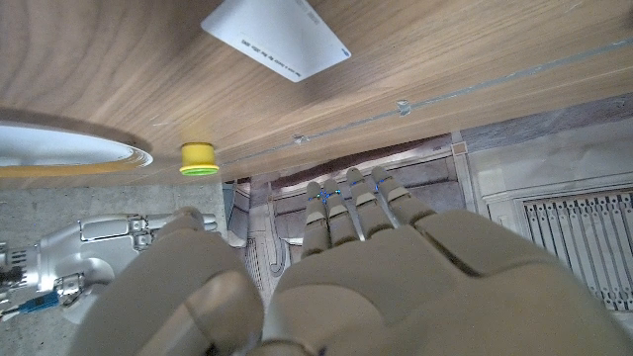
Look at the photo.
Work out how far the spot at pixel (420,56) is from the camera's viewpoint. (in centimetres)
17 centimetres
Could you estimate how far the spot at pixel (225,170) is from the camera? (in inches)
24 inches
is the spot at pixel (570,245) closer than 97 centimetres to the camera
yes
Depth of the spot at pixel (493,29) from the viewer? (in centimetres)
15 centimetres
